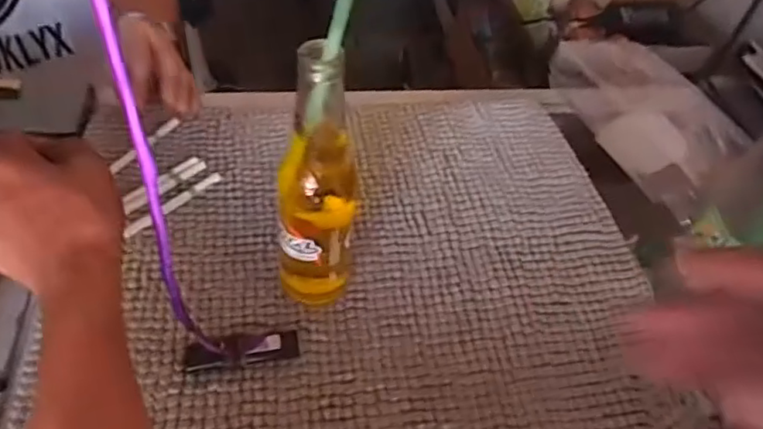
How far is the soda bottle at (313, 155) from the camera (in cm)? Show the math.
Edge pixels: (318, 38), (318, 305)
True size ≈ 18.2 cm
Size in pixels = 305 - 38 = 267 px
Focal length ≈ 600 px
Depth = focal length * true size / size in pixels = 600 * 18.2 / 267 = 40.9 cm
